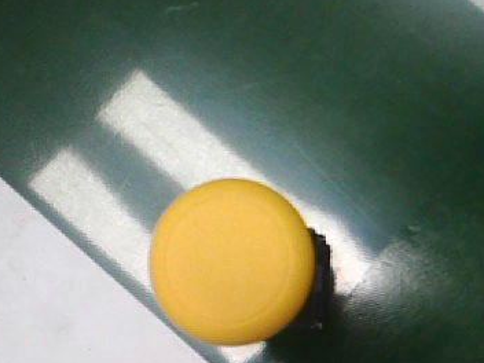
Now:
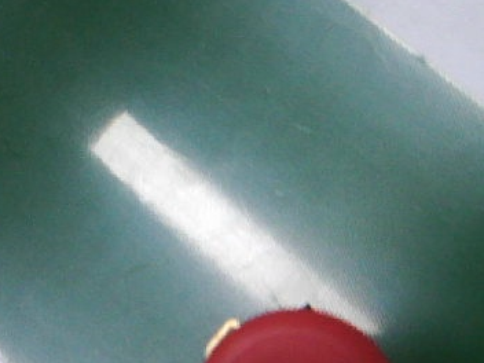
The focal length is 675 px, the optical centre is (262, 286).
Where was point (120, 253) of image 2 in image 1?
hidden
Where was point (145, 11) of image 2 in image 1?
[287, 5]
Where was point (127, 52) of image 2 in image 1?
[270, 44]
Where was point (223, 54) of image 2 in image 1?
[361, 45]
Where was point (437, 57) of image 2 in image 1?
out of view
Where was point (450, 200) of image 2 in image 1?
out of view
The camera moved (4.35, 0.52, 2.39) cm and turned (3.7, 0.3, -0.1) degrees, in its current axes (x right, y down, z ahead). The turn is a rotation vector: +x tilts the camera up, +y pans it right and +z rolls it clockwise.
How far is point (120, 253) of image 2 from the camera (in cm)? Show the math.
In image 1: hidden, so can't triangulate
Depth ≈ 20.3 cm
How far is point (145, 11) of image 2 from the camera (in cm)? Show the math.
In image 1: (287, 5)
Lens distortion: small
With the camera's turn undone = (287, 5) rotated by (-3.7, -0.3, 0.1) degrees = (283, 55)
Shift in x = 283 − 145 = 138 px
Pixels from centre = 283 − 262 = 21 px
Depth = (focal length × move right − pixels from centre × move ahead) ÷ shift = (675 × 4.35 − 21 × 2.39) ÷ 138 = (2936.25 − 50.19) ÷ 138 = 2886.06 ÷ 138 = 20.9 cm
